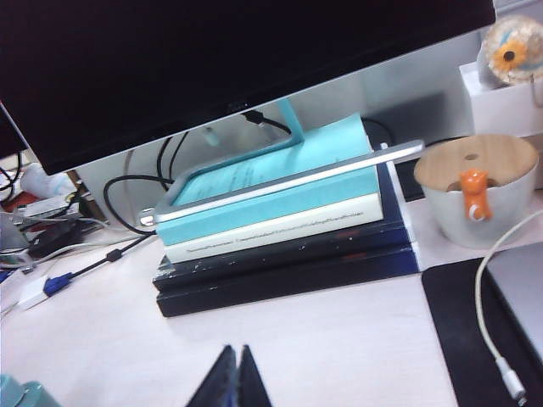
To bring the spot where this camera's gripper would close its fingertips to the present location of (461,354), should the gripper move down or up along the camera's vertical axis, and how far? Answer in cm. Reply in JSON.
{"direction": "down", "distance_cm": 7.6}

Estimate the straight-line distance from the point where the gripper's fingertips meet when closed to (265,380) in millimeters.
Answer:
264

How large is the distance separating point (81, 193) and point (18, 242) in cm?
15.9

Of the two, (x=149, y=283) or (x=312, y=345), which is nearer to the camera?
(x=312, y=345)

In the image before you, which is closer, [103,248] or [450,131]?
[450,131]

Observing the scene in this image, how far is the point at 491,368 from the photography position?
0.891ft

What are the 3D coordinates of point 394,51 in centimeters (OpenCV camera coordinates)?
(11.8, -15.1, 38.7)

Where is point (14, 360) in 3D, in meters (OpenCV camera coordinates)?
(-0.331, 0.201, 0.487)

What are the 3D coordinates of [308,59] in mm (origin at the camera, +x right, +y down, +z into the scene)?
(33, -147, 399)

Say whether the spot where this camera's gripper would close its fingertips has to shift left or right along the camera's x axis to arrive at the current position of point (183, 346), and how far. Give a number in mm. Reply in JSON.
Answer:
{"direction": "left", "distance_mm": 88}

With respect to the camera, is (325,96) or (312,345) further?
(325,96)

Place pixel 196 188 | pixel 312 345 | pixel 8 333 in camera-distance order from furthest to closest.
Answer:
1. pixel 8 333
2. pixel 196 188
3. pixel 312 345

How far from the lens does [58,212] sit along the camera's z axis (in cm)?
78.7

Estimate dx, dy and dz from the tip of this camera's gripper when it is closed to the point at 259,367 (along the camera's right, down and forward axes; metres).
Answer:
(-0.006, 0.111, 0.251)

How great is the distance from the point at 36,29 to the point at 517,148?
1.616 feet

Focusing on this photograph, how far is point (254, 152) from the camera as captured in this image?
535mm

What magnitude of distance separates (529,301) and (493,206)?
87mm

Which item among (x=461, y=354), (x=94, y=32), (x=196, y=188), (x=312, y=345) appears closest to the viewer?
(x=461, y=354)

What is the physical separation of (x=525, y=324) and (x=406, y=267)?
11.8cm

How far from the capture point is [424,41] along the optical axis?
0.381 meters

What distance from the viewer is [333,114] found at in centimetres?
59.8

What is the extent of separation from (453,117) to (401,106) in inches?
3.12

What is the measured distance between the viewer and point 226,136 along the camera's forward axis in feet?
1.982

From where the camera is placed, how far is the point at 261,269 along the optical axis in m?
0.416

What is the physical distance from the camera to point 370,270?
384 millimetres

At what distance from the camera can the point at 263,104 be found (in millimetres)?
428

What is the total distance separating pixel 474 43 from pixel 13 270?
33.29 inches
